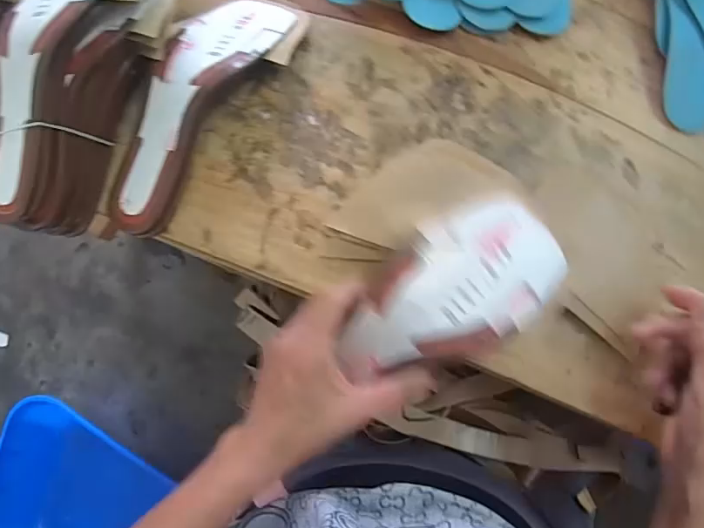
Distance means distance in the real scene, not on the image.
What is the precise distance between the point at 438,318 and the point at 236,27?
0.956 feet

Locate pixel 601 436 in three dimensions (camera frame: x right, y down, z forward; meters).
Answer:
(0.254, 0.161, 0.474)

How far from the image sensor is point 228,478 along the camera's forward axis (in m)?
0.321

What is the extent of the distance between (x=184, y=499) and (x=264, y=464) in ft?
0.204

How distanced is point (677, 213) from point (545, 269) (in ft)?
0.576

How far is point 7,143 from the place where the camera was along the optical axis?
0.337 metres

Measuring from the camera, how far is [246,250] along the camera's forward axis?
0.417m

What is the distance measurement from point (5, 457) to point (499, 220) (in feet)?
4.032

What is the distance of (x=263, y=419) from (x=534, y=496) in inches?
10.68

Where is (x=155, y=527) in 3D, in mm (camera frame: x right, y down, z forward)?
(-130, 178, 313)

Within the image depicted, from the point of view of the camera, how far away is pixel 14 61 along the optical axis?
0.321 m

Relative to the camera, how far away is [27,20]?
0.312m

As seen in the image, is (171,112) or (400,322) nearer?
(400,322)

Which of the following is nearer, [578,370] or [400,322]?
[400,322]

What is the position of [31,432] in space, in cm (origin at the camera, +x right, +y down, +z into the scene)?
(-76.2, 38.9, 106.8)

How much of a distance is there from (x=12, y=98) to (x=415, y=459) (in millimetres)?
451

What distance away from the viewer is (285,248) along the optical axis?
0.414m

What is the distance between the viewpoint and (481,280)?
32.2cm

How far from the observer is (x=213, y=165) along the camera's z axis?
43.3cm

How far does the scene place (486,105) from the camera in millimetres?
420
